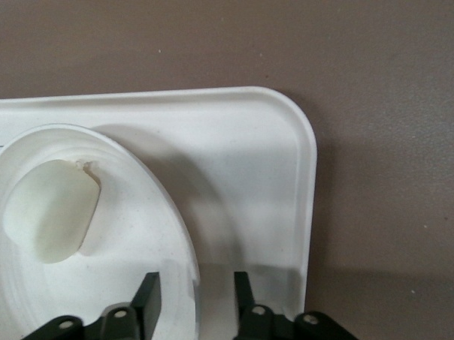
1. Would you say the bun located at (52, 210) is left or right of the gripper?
It's left for the bun located at (52, 210).
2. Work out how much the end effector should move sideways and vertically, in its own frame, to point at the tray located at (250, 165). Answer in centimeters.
Shift 3.1 cm right and 6.8 cm up.
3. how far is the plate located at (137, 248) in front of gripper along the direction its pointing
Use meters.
0.035 m or so.
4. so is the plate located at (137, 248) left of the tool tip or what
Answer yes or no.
yes
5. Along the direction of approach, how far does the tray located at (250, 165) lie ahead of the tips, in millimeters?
I'd say 7 mm.
